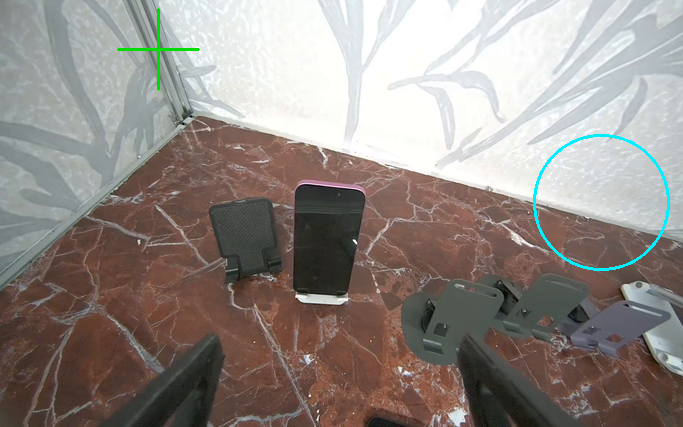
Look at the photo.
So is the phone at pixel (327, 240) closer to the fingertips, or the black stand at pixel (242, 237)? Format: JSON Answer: {"result": "phone"}
